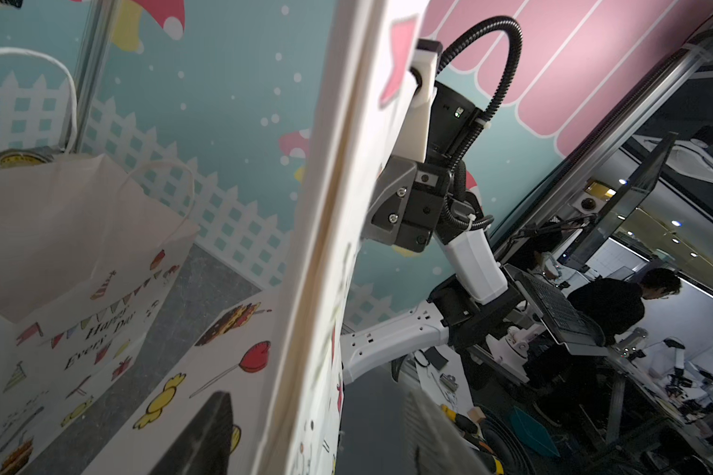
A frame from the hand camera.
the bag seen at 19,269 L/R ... Left
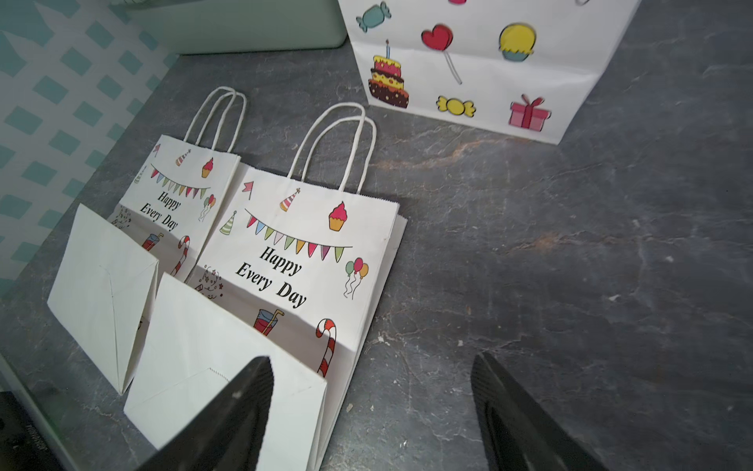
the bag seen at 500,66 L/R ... Right
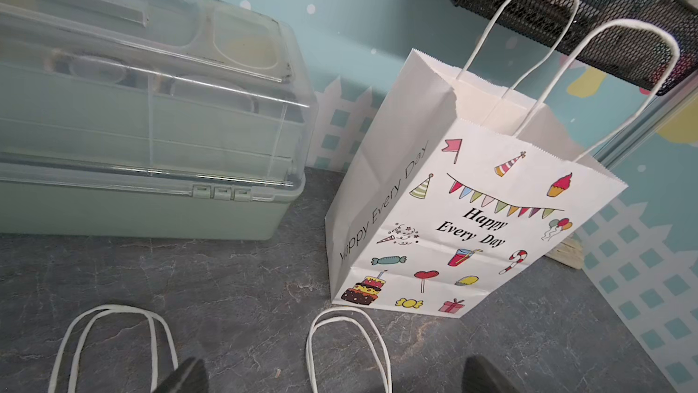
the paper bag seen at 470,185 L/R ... Right
